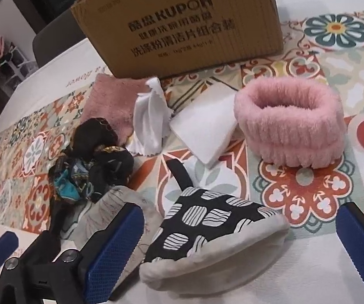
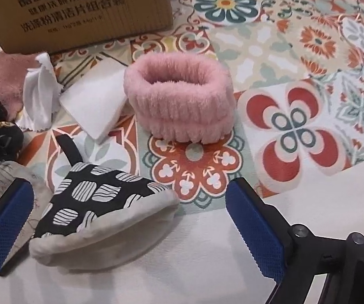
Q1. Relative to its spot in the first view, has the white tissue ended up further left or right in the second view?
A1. Left

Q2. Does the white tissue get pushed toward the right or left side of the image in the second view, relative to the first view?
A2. Left

